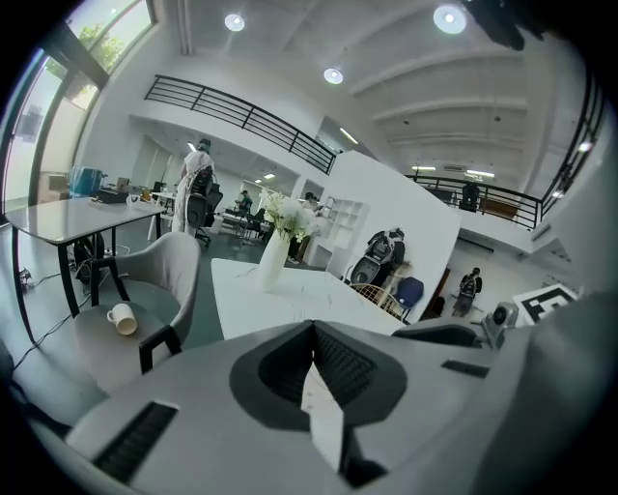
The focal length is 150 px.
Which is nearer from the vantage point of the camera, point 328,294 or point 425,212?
point 328,294

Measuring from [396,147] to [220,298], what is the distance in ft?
24.948

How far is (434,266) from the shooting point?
188.9cm

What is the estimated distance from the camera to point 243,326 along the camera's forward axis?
28.3 centimetres

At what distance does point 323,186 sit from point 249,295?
4.652 m

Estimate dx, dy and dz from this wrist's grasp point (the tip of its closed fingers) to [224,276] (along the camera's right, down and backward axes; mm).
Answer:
(-282, 39, -320)

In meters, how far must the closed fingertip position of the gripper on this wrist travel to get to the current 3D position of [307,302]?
0.410

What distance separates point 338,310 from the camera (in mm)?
515

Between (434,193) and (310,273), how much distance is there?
14.021 ft

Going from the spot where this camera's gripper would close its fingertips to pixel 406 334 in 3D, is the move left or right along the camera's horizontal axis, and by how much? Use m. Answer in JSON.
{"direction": "right", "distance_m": 0.102}

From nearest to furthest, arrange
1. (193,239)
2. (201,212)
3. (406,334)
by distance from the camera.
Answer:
(406,334)
(193,239)
(201,212)

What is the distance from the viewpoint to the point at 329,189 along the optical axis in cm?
409.8

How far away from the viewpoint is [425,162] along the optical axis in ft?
16.058

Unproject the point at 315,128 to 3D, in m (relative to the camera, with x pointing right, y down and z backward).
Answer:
(0.188, -3.797, -3.831)

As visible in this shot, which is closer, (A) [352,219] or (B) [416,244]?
(B) [416,244]

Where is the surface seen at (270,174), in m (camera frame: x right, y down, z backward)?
(-1.323, -2.556, -4.630)

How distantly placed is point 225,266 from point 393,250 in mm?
1977

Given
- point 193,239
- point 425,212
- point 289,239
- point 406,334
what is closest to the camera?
point 406,334

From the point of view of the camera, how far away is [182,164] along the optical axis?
4.645 ft

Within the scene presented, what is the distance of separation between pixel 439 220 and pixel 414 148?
5040mm

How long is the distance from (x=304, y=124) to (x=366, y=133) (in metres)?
2.545

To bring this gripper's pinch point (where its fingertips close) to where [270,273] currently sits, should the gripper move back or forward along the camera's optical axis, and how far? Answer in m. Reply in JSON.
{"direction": "forward", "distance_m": 0.318}

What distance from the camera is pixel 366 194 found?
121.59 inches

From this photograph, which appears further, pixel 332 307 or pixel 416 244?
pixel 416 244

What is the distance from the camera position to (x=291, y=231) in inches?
15.32

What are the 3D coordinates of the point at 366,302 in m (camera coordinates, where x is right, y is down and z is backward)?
(0.290, 0.272, -0.690)

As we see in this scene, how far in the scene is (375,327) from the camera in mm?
480
